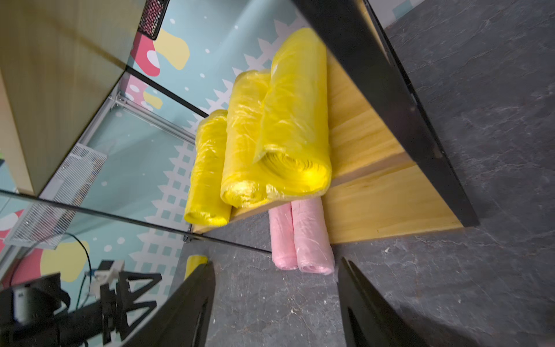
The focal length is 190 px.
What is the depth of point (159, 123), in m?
0.829
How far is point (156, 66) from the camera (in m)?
0.614
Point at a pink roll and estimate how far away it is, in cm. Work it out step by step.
Pixel: (315, 254)
Opposite edges: (294, 240), (328, 235)
Size in pixels = sqrt((328 - 294)**2 + (240 - 235)**2) = 34 px
True size ~ 4.9 cm
Distance = focal length * true size / size in pixels = 190 * 4.9 / 34 = 27.4 cm
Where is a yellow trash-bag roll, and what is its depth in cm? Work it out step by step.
Pixel: (207, 211)
Opposite edges: (205, 225), (222, 110)
Size in pixels = sqrt((222 - 205)**2 + (225 - 110)**2) = 116 px
True size ~ 13.3 cm
Distance = focal length * true size / size in pixels = 190 * 13.3 / 116 = 21.8 cm
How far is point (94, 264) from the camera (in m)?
0.610
